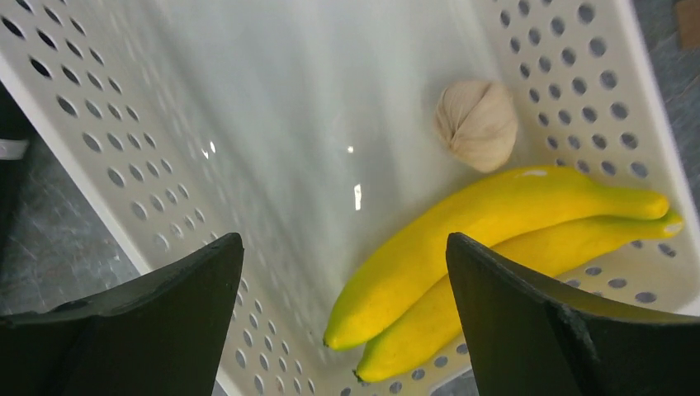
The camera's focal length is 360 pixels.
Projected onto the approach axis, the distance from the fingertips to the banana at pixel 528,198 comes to 0.035 m.
